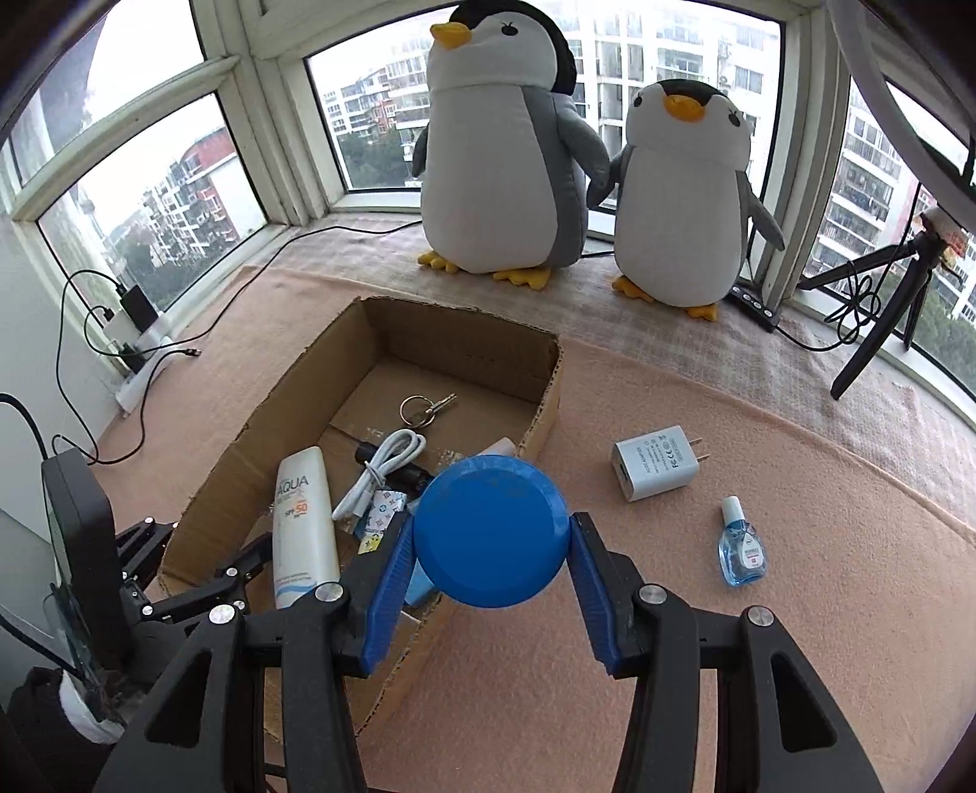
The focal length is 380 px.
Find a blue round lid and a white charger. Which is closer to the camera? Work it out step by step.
Blue round lid: at (493, 521), depth: about 10.9 cm
White charger: at (652, 463), depth: about 20.6 cm
Comparison: 10.9 < 20.6
Closer: blue round lid
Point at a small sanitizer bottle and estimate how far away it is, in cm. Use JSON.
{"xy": [740, 549], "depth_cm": 17.3}
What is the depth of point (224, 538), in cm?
20.5
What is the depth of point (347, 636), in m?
0.065
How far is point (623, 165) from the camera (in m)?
0.249
